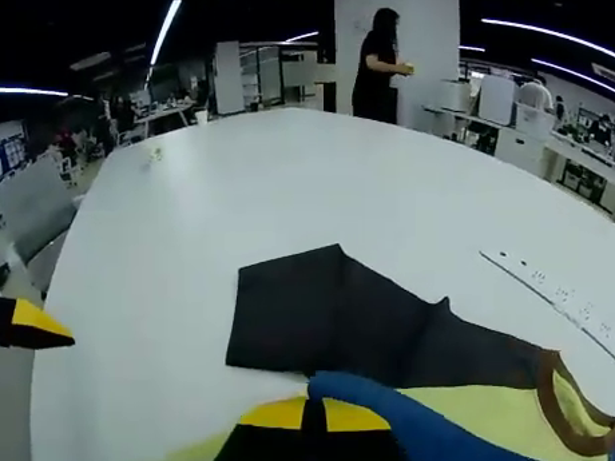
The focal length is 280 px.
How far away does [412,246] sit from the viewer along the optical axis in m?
0.339

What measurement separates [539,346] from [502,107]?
2220 mm

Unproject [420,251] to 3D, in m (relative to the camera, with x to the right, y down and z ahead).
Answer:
(0.139, 0.024, 0.328)

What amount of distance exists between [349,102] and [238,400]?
10.252 ft

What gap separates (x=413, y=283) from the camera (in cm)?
28.2

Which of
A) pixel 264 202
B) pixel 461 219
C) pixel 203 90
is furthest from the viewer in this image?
pixel 203 90

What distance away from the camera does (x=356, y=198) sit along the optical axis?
0.462m

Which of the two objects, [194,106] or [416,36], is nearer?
[416,36]

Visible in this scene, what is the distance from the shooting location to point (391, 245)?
13.47 inches

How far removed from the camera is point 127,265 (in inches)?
13.45

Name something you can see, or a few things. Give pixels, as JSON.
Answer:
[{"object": "person", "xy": [376, 66]}, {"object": "long white ruler-like strip", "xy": [562, 298]}, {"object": "brown collar", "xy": [555, 408]}]

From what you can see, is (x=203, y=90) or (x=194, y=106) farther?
(x=203, y=90)

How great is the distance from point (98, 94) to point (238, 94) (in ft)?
10.453

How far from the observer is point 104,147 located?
4.501 meters

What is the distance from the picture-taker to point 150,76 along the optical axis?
465.9cm

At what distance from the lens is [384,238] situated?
356mm

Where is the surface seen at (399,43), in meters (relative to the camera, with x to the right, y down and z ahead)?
(0.814, -1.740, 2.071)

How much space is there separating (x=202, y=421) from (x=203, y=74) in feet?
21.255
